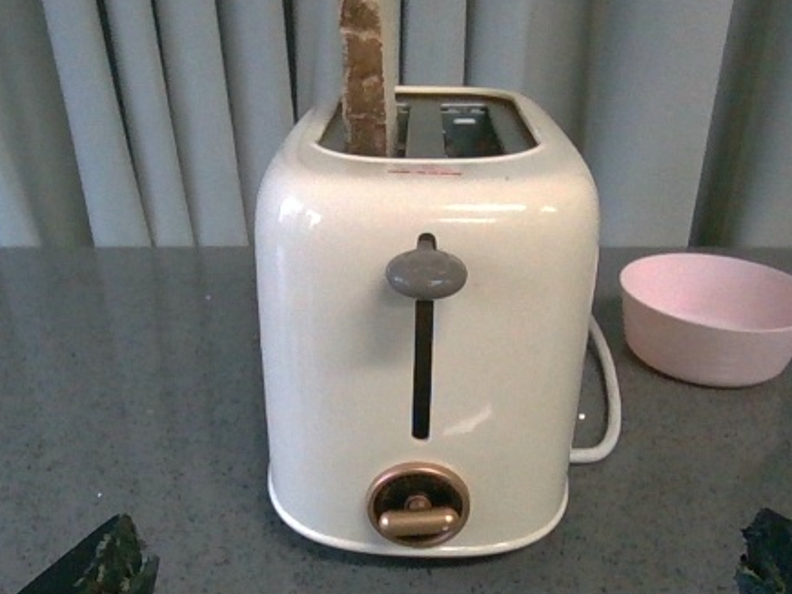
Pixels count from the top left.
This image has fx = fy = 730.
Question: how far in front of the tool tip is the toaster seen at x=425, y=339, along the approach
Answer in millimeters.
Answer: 132 mm

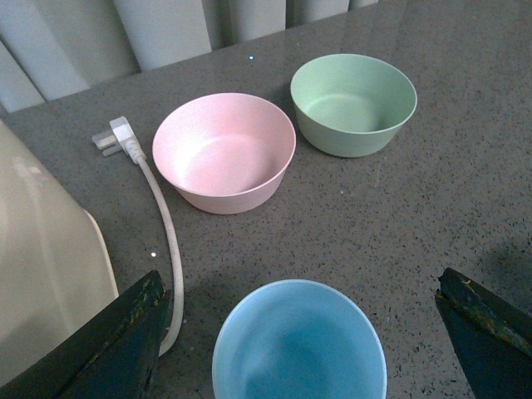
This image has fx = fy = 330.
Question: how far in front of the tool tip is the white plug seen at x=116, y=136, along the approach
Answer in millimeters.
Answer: 225 mm

